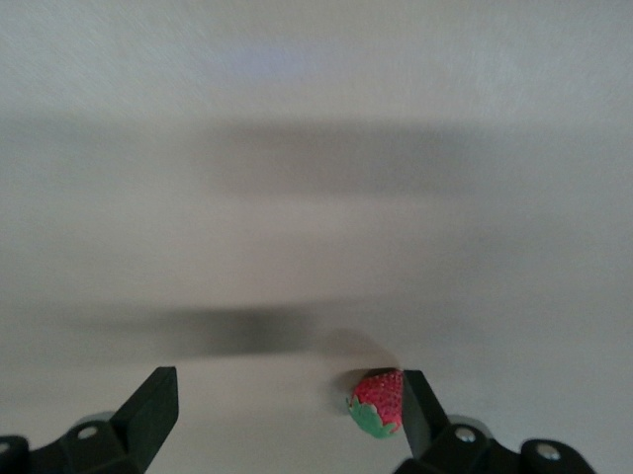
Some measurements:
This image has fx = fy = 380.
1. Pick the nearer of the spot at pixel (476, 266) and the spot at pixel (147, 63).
spot at pixel (147, 63)
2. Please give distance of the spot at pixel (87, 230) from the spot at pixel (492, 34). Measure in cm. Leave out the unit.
19.7
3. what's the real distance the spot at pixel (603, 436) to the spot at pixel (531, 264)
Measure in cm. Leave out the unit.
15.8
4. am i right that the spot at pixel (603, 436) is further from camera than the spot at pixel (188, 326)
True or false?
true
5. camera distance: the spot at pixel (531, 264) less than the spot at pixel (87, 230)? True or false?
false
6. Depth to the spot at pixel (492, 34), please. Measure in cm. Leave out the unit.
16.3
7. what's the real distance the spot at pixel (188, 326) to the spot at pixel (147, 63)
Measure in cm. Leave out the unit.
12.1
